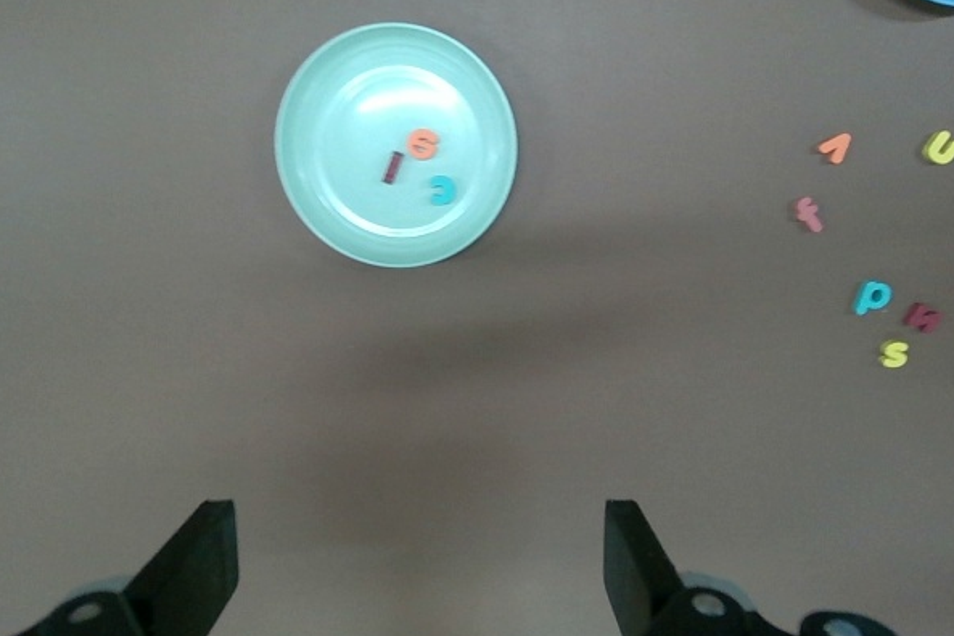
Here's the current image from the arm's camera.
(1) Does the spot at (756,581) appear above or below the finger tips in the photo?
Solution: The spot at (756,581) appears below the finger tips in the photo.
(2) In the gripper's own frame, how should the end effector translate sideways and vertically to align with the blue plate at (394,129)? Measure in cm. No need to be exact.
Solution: The gripper should go 5 cm left and 15 cm up.
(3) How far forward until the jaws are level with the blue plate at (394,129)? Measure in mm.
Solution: Estimated 375 mm.
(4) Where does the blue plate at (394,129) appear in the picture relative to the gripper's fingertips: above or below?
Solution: In the picture, the blue plate at (394,129) is above the gripper's fingertips.
